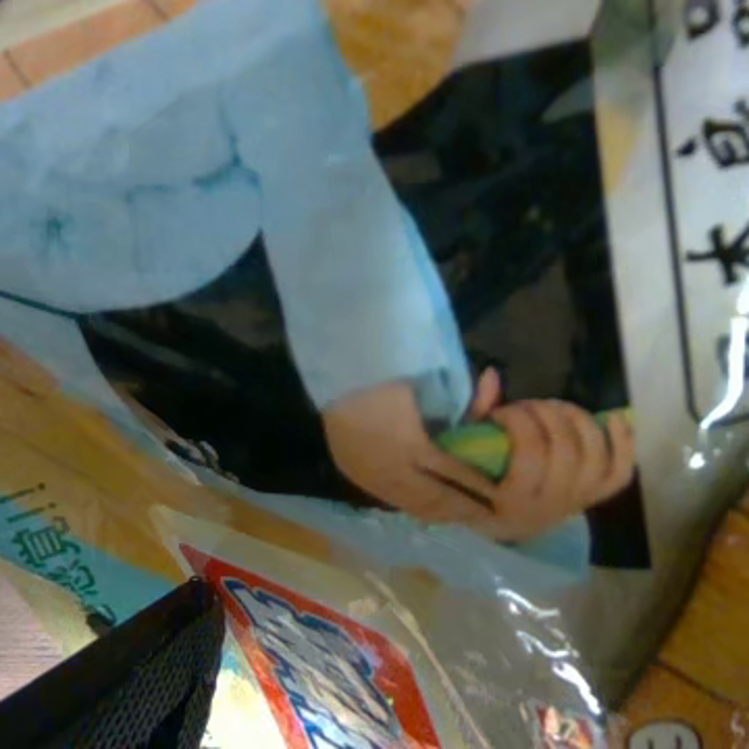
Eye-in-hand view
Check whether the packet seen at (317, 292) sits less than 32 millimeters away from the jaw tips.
no
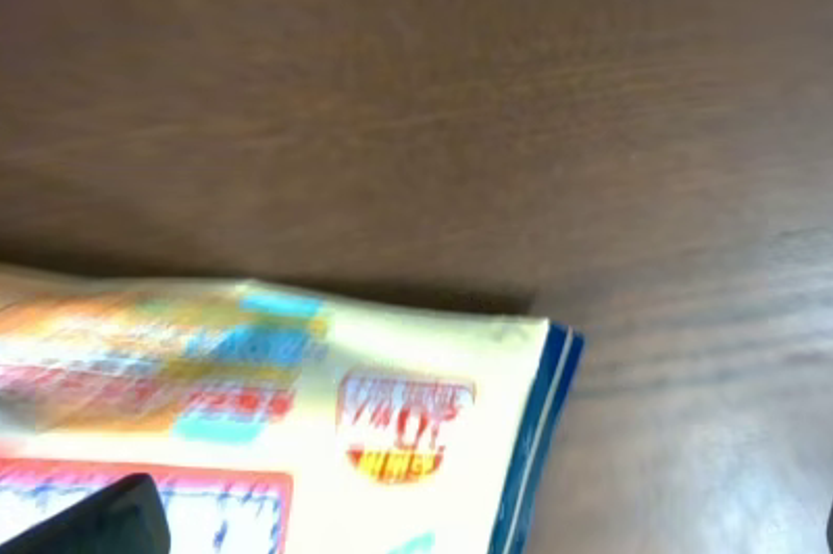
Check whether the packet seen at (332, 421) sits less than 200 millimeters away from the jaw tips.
yes
